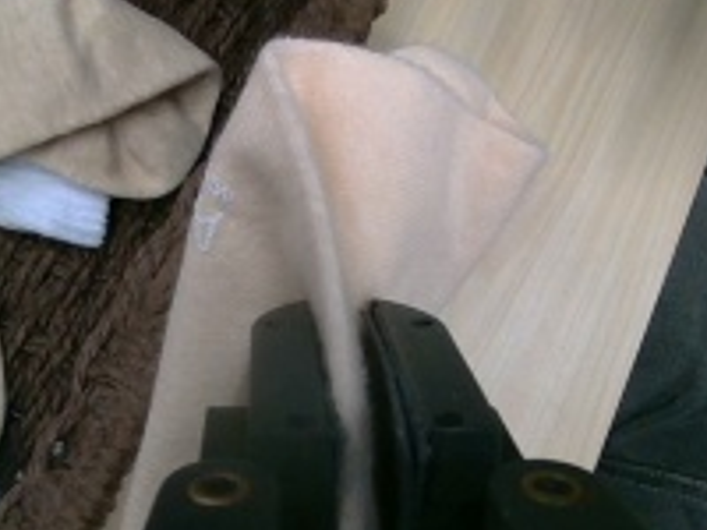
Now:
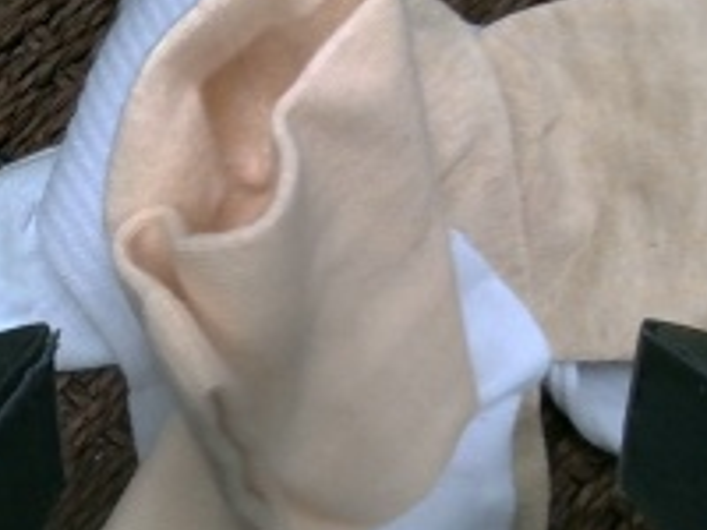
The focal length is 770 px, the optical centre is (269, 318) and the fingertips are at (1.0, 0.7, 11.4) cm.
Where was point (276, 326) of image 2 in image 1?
out of view
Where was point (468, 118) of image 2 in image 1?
out of view
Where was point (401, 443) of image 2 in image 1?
out of view
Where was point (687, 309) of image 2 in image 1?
[21, 108]
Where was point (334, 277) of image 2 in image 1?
out of view
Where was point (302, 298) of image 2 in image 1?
out of view
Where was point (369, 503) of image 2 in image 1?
out of view
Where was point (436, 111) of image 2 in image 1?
out of view
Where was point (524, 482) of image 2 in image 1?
out of view
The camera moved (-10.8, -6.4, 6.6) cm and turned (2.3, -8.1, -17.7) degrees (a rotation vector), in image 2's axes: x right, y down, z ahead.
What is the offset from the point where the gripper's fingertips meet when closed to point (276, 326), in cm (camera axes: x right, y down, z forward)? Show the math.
Same point in image 1: out of view, so can't triangulate
Depth ~ 11.4 cm
Right of the camera = (x - centre x) * depth / focal length = (276 - 269) * 11.4 / 770 = 0.1 cm
Down from the camera = (y - centre y) * depth / focal length = (326 - 318) * 11.4 / 770 = 0.1 cm
Offset = (right, down, depth) - fingertips = (0.1, 0.1, 11.4) - (1.0, 0.7, 11.4) = (-0.9, -0.6, 0.0) cm
If I closed now, would that point be between the fingertips? yes
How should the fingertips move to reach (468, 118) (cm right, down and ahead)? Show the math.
Same point in image 1: out of view, so can't triangulate
Depth ~ 15.1 cm
Right of the camera = (x - centre x) * depth / focal length = (468 - 269) * 15.1 / 770 = 3.9 cm
Down from the camera = (y - centre y) * depth / focal length = (118 - 318) * 15.1 / 770 = -3.9 cm
Offset = (right, down, depth) - fingertips = (3.9, -3.9, 15.1) - (1.0, 0.7, 11.4) = (2.9, -4.6, 3.7) cm
If I closed now, would that point be between the fingertips? no
